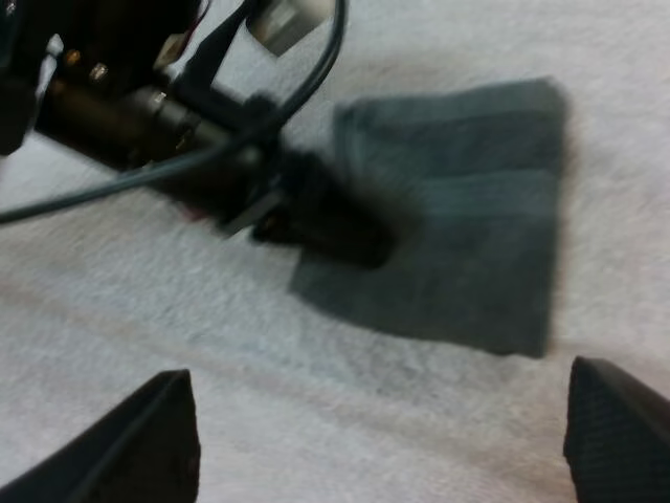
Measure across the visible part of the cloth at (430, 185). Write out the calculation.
Actual span ≈ 15.2 cm
Edges: (418, 338), (438, 97)
Span in the image = √((438 - 418)² + (338 - 97)²) = 242 px
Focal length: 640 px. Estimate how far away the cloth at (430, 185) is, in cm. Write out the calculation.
Distance from the camera = focal length · actual span / span in the image = 640 · 15.2 / 242 = 40.2 cm
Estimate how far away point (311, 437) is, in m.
0.369
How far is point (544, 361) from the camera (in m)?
0.340
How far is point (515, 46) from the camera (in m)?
0.398
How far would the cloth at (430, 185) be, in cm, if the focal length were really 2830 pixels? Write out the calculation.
Distance from the camera = focal length · actual span / span in the image = 2830 · 15.2 / 242 = 177.8 cm
